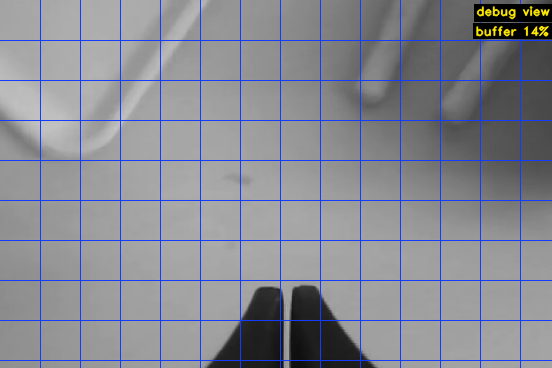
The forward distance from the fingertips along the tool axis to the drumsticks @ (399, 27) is 13 centimeters.
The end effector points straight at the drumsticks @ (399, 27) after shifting 5 centimeters to the right and 6 centimeters up.
